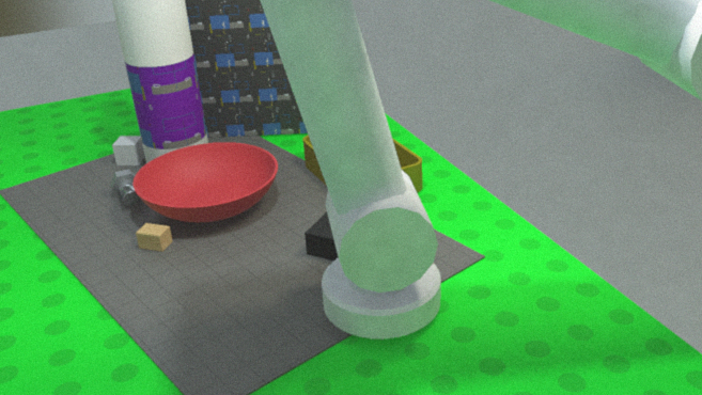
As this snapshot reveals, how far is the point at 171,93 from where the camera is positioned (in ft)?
3.142

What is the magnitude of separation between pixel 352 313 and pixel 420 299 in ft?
0.214

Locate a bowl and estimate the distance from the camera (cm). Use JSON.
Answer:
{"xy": [206, 180], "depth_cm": 97.5}

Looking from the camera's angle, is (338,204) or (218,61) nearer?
(338,204)

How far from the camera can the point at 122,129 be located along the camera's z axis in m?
1.168

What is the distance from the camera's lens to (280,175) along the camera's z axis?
0.995m

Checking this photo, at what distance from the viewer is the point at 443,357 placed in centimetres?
66.4

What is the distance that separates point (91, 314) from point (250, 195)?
0.711ft

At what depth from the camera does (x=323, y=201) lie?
3.040 feet

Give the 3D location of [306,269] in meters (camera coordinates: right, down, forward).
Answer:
(-0.049, 0.078, 0.796)

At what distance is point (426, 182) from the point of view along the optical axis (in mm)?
962

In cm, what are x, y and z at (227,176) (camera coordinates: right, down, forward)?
(-16.4, -2.8, 97.7)

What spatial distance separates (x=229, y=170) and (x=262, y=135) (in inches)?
5.88

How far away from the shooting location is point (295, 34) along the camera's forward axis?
1.843 ft

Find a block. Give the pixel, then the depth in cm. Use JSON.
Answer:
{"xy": [128, 151], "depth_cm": 103.6}

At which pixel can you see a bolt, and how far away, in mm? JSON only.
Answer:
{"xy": [125, 187], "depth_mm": 934}

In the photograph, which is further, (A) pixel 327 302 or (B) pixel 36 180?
(B) pixel 36 180

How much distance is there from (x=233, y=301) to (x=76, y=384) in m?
0.166

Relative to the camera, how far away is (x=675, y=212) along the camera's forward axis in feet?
8.312
